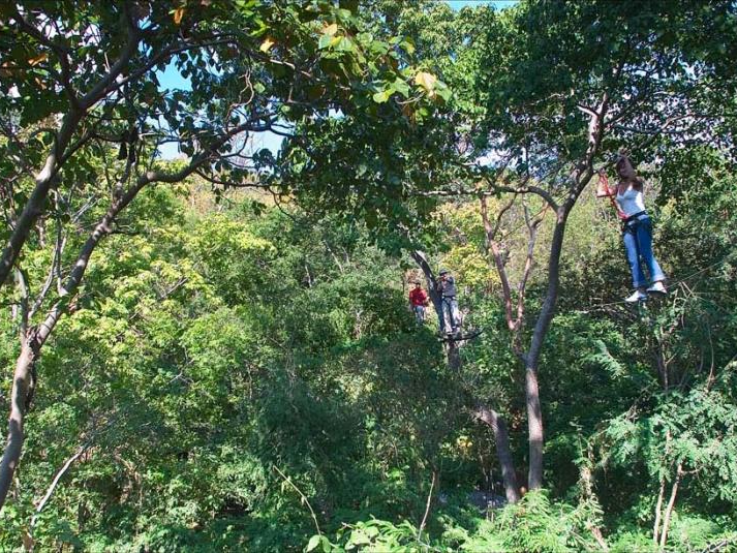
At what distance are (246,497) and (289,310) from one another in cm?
474

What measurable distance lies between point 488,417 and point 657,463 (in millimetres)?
3377

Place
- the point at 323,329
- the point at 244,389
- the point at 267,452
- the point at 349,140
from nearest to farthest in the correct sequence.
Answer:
the point at 349,140 < the point at 267,452 < the point at 244,389 < the point at 323,329

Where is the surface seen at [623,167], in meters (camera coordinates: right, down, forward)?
(2.24, -0.95, 5.26)

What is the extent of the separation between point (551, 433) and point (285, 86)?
26.5 ft

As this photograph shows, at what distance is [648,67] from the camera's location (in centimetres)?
629

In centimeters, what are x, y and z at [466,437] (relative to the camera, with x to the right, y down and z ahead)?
(181, 298, 1114)

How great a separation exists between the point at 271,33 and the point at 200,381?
776 centimetres

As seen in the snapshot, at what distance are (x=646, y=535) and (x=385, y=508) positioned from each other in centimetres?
294

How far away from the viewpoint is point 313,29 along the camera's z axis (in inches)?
131

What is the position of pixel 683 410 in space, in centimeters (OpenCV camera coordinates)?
(362, 154, 688)

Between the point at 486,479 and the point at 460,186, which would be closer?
the point at 460,186

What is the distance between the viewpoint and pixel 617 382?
923cm

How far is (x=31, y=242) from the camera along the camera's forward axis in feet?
32.6

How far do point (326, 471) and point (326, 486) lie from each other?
0.51ft

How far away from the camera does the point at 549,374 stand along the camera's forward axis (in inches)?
412

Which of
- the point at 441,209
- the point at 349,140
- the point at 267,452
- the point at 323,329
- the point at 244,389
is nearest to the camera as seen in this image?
the point at 349,140

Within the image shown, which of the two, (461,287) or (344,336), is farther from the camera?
(461,287)

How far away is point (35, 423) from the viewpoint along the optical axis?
26.8ft

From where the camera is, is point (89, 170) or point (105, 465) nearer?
point (89, 170)

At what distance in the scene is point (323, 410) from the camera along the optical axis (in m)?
7.03

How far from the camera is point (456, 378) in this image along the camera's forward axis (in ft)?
31.4

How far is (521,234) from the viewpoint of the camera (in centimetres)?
2637
